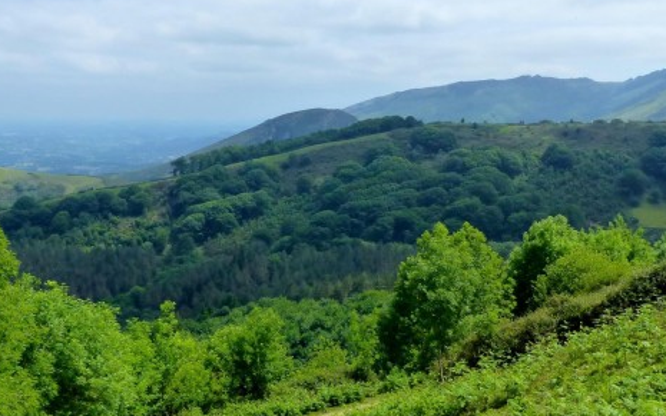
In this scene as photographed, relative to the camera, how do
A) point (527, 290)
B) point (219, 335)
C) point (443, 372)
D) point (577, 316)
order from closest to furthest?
1. point (577, 316)
2. point (443, 372)
3. point (527, 290)
4. point (219, 335)

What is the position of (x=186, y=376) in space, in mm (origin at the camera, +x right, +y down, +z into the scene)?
(-12004, 13851, 50580)

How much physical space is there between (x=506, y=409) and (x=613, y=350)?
4.97 metres

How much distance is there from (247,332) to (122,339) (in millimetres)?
16592

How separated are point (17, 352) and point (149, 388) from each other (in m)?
31.3

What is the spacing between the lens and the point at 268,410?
38629 mm

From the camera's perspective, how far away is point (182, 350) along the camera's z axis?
55.1m

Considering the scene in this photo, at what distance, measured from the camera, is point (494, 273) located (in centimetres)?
4797

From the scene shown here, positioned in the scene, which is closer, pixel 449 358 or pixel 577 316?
pixel 577 316

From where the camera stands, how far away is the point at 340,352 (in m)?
72.4

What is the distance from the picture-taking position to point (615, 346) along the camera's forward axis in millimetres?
23076

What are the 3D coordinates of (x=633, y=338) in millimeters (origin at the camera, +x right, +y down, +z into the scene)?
(11259, 4870, 23247)

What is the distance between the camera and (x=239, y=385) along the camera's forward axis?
2278 inches

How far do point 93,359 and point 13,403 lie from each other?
9.43 meters

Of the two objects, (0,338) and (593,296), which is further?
(593,296)

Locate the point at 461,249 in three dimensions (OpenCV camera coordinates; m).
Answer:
(9.54, 3.06, 45.56)

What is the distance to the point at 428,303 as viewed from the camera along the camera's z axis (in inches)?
1430

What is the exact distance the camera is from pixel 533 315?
32731 millimetres

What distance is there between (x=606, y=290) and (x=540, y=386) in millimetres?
10956

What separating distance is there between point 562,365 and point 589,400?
5831 millimetres

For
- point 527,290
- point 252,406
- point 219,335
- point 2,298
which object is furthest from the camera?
point 219,335

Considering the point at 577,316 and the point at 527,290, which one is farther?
the point at 527,290

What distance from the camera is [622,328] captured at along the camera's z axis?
2464 cm
